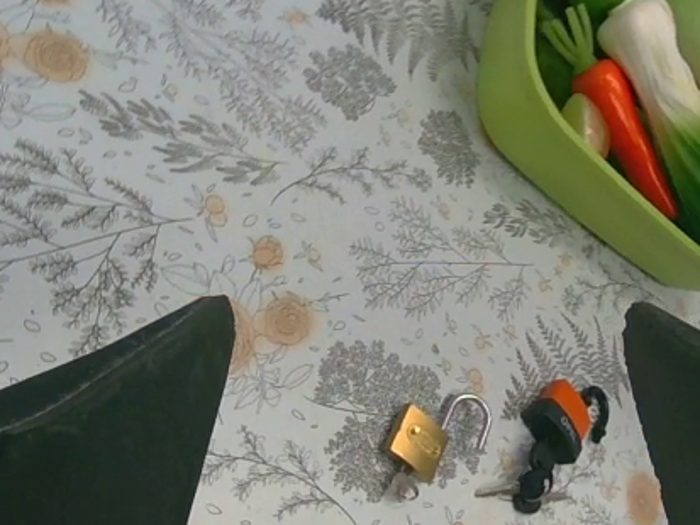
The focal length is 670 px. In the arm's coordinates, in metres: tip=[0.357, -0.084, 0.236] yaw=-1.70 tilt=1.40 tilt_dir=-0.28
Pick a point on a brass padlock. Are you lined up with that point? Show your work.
Brass padlock: pixel (417, 439)
Where the gripper would land if lowered vertically: (118, 436)
Offset right in the image ≈ 0.160 m
Offset up in the image ≈ 0.016 m
Image right, in the arm's axes = (cos(yaw), sin(yaw)) = (cos(-1.70), sin(-1.70)) = (-0.129, -0.992)
Image up, in the arm's axes = (-sin(yaw), cos(yaw)) = (0.992, -0.129)
Move = offset right × image right + offset up × image up = 0.160 × (-0.129, -0.992) + 0.016 × (0.992, -0.129) = (-0.005, -0.161) m
Goal = tip + move = (0.357, -0.084) + (-0.005, -0.161) = (0.352, -0.245) m
Distance to move = √((-0.005)² + (-0.161)²) = 0.161 m
Lined up (within 0.02 m)? 0.161 ≥ 0.02, so no
